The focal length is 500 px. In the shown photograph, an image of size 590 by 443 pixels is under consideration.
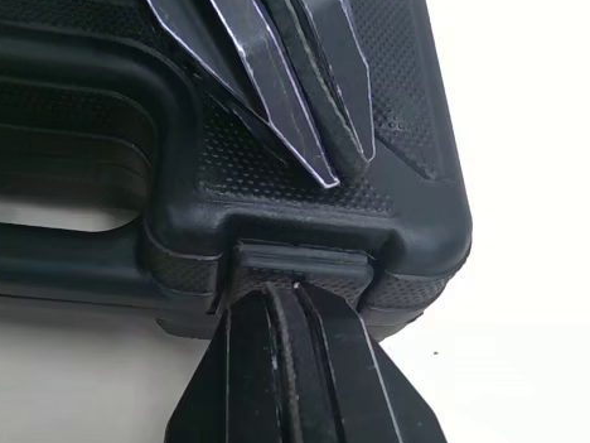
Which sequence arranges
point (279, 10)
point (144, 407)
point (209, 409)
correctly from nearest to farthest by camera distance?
point (209, 409) < point (279, 10) < point (144, 407)

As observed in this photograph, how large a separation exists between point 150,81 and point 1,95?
0.034m

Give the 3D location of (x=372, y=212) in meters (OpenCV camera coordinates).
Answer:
(0.014, -0.002, 0.094)

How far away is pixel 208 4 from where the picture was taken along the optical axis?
79 millimetres

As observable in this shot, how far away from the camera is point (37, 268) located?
0.092m

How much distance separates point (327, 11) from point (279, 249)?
0.042 metres

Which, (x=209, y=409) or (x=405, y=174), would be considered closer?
(x=209, y=409)

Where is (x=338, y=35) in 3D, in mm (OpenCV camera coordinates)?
(7, -32, 88)

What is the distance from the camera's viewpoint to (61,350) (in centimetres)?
12.1

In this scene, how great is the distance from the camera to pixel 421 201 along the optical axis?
98 millimetres

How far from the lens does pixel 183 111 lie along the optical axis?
9.6cm

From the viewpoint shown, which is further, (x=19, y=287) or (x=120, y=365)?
(x=120, y=365)

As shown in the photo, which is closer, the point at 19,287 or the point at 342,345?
the point at 342,345

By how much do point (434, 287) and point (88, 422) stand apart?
0.087 meters

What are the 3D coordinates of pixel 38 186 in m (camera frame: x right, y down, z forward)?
(-0.070, -0.010, 0.129)

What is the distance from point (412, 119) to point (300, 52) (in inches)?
1.30

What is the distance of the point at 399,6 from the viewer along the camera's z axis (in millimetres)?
127

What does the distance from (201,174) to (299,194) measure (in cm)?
1.8

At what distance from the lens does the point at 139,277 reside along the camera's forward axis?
9.7 centimetres

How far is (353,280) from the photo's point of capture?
9.6cm

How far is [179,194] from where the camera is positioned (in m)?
0.088

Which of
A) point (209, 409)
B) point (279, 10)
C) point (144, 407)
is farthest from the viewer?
point (144, 407)

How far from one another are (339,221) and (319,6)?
0.037 metres
